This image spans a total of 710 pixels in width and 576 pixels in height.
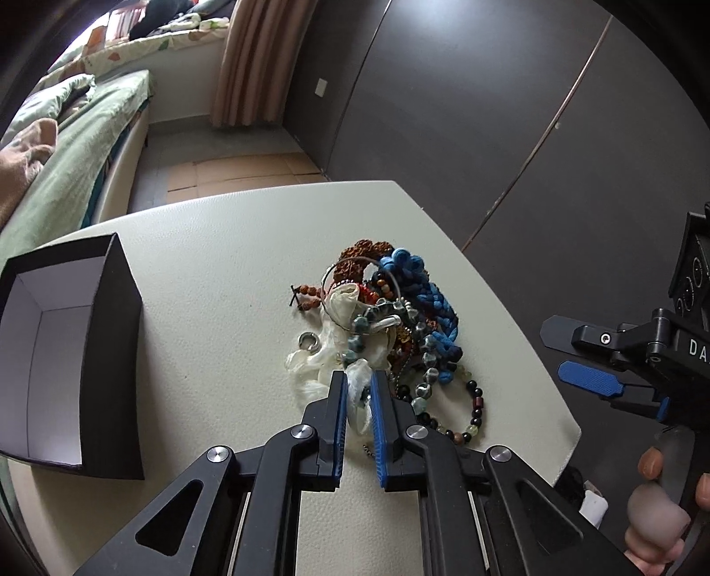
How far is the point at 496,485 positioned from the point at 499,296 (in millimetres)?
625

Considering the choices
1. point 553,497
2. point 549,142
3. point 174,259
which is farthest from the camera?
point 549,142

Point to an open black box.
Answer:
(66,354)

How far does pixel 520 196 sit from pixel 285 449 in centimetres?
62.2

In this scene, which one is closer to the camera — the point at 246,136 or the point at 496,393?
the point at 496,393

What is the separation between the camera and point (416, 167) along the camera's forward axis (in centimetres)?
69.7

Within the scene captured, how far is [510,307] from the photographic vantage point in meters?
0.574

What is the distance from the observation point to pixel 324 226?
23.1 cm

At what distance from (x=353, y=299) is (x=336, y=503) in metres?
0.112

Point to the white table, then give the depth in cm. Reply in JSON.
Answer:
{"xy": [213, 275], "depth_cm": 16.9}

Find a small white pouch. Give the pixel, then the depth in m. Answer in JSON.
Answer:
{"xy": [355, 390], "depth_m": 0.121}

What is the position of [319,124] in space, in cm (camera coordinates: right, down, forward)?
(-17.4, -85.1, 104.5)

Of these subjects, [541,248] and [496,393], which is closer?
[496,393]

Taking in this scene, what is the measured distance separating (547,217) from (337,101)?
0.936m

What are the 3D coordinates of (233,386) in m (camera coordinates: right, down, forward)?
(-0.068, 0.043, 0.135)

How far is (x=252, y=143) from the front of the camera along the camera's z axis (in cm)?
115.4

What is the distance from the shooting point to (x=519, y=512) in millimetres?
42

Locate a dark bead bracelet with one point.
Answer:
[466,412]

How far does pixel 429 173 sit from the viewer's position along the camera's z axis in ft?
2.194

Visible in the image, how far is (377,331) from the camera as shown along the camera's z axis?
0.148 metres

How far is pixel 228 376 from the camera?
0.450 ft
